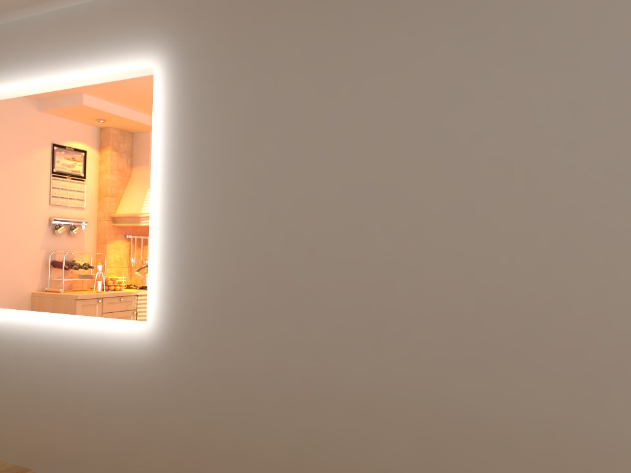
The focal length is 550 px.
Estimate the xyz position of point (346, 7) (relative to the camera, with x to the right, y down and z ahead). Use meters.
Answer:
(0.13, -1.01, 2.41)

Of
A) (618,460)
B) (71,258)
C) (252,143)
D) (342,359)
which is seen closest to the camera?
(618,460)

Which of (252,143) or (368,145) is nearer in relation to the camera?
(368,145)

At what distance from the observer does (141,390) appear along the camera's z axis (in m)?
2.84

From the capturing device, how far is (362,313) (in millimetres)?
2324

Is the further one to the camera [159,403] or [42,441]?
[42,441]

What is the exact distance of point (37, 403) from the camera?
10.4 ft

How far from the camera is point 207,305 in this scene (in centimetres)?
268

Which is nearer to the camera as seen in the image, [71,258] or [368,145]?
[368,145]

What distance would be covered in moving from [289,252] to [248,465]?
1.01 m

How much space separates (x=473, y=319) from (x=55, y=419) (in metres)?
2.42

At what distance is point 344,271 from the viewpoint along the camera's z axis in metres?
2.37

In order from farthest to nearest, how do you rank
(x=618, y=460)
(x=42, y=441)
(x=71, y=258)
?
1. (x=71, y=258)
2. (x=42, y=441)
3. (x=618, y=460)

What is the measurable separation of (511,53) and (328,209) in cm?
96

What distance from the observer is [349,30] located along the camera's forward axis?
2.40 meters

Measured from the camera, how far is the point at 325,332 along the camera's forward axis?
2.40 m

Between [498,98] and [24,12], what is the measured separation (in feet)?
9.28

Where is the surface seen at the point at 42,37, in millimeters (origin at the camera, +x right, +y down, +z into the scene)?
(-1641, -1193, 3280)

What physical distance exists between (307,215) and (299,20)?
0.90 m

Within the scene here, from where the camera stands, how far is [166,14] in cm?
286

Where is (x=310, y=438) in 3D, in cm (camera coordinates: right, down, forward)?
(-2, 89, 240)

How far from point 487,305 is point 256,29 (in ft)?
5.42

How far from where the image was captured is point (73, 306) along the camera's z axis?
16.1 ft
